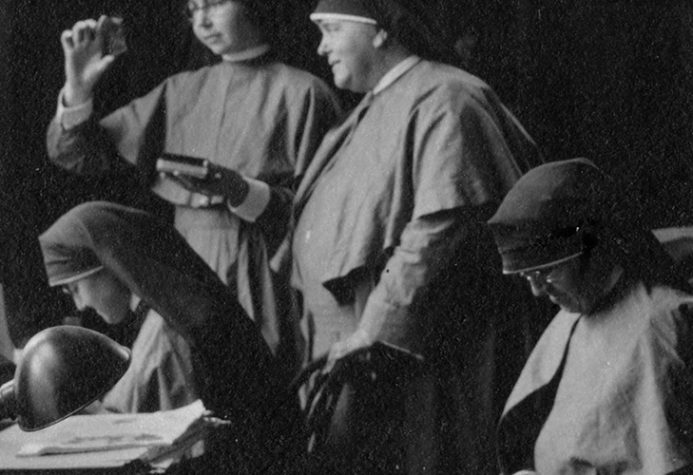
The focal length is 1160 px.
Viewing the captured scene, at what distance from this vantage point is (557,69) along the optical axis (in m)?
1.99

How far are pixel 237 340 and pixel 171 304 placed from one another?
0.13 metres

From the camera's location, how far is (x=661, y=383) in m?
1.86

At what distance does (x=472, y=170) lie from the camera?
76.8 inches

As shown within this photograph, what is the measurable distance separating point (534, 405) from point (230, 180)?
65cm

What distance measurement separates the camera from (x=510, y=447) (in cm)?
198

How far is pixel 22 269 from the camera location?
2.11 meters

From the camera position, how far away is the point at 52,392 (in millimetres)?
1589

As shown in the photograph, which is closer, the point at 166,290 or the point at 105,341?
the point at 105,341

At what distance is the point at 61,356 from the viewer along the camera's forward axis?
5.26ft

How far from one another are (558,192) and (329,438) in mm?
576

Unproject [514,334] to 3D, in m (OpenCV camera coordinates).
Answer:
(0.29, 0.17, 2.00)

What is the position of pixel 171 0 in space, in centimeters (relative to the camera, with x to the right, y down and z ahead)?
(-31, -42, 205)

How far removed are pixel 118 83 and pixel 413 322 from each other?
679 millimetres

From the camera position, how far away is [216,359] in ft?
6.70

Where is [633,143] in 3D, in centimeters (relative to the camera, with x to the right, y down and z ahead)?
(49, -16, 199)

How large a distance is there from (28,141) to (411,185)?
0.70 metres

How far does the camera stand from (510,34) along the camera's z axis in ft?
6.53

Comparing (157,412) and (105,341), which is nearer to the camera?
(105,341)

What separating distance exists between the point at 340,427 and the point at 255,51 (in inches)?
26.7
